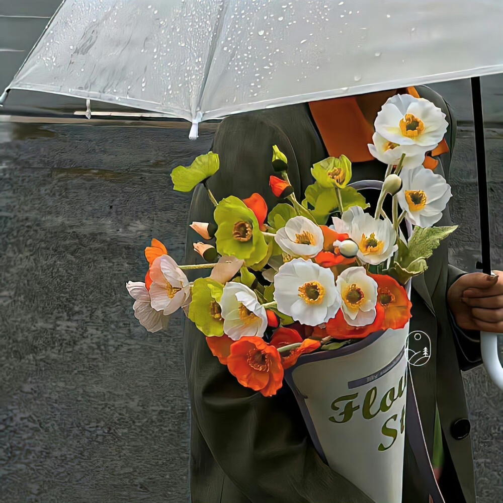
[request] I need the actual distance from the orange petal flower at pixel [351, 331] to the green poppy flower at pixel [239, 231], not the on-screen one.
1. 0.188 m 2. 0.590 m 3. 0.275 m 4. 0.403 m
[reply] 1
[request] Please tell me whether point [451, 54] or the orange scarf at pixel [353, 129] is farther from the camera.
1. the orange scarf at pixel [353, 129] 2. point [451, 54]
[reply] 1
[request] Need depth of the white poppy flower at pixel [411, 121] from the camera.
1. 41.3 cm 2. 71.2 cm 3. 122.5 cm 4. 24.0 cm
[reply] 3
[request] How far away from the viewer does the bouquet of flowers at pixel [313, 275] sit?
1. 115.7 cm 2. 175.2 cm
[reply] 1
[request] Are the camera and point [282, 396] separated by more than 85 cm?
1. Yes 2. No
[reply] 1
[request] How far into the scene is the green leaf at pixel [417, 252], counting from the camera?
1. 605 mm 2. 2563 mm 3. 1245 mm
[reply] 3
